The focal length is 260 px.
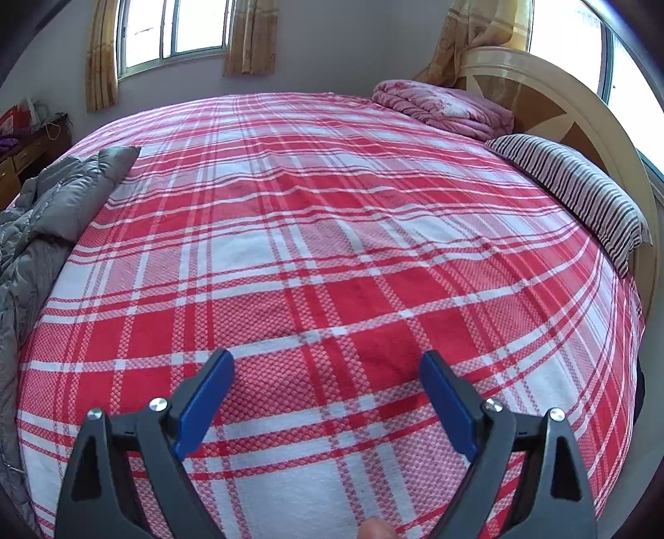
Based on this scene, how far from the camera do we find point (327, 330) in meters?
0.13

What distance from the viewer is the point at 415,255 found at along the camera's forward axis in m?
0.18

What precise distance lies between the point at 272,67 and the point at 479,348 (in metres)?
2.04

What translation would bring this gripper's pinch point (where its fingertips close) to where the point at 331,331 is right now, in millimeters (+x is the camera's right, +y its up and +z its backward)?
(3, 11, -2)

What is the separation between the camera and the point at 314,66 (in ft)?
4.62

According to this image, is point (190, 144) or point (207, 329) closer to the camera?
point (207, 329)

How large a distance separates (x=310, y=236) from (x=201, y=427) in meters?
0.15

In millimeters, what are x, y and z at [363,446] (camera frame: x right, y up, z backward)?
(17, -69, -91)

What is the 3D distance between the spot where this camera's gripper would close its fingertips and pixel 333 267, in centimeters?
6.0

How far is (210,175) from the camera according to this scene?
258 mm

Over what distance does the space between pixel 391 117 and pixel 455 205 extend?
56.8 cm

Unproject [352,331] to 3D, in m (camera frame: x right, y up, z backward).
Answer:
(0.015, -0.025, -0.132)

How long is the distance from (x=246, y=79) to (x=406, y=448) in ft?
7.02

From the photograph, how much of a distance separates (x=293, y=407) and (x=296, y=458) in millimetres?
23

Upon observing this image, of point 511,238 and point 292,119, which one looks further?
point 292,119

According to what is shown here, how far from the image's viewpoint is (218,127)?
41.9cm

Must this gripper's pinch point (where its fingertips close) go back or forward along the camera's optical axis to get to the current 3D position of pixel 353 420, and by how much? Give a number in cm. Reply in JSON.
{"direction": "back", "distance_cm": 2.9}

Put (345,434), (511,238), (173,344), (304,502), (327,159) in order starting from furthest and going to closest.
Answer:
(327,159) → (511,238) → (173,344) → (345,434) → (304,502)

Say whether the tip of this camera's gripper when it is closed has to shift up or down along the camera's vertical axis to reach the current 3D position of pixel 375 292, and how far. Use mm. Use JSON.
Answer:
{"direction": "up", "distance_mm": 31}

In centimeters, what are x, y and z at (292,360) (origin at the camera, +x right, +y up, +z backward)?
(-1.5, -3.7, -11.9)

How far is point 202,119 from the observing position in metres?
0.49

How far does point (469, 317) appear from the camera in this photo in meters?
0.14

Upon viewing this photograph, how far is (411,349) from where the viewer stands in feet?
0.41

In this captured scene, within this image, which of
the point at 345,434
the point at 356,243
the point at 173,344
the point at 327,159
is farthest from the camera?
the point at 327,159

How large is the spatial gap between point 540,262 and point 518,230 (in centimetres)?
6.3

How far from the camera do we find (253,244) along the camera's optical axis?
0.18 meters

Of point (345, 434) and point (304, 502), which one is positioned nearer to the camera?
point (304, 502)
